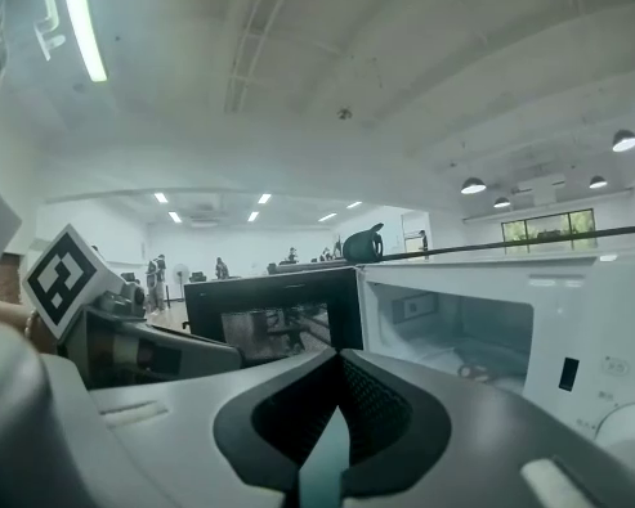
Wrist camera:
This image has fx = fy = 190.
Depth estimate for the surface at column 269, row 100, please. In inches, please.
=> 84.4 inches
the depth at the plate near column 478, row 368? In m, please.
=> 0.243 metres
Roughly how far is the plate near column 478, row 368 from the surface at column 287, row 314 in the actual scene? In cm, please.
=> 36.4 centimetres
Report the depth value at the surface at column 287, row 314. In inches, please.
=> 14.4 inches
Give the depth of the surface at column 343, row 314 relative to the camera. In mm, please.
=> 363 millimetres
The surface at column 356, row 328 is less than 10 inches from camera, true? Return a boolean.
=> false
